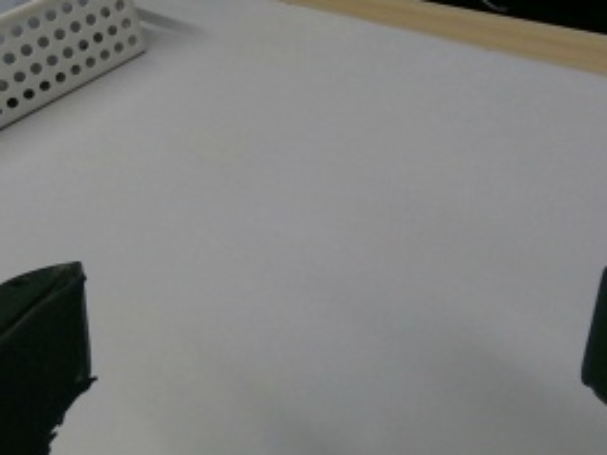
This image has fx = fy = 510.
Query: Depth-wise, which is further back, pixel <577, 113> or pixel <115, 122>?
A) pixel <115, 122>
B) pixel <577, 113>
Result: A
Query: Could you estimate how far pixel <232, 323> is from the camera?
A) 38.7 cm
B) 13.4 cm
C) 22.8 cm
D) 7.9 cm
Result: C
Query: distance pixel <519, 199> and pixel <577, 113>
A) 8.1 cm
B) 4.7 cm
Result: A
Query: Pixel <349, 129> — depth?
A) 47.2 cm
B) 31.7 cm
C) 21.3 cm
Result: B
